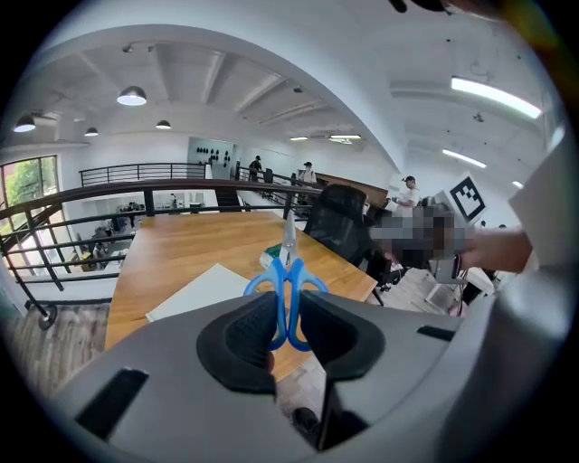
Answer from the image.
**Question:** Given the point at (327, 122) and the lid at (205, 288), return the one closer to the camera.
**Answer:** the lid at (205, 288)

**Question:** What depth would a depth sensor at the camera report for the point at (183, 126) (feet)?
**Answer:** 11.3 feet

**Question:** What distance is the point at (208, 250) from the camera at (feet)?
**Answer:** 1.8 feet

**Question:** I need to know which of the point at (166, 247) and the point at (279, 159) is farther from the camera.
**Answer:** the point at (279, 159)

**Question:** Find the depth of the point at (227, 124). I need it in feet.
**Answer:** 14.5 feet

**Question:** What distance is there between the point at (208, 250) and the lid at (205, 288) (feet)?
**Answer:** 0.9 feet

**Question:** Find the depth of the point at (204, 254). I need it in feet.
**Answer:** 1.7 feet

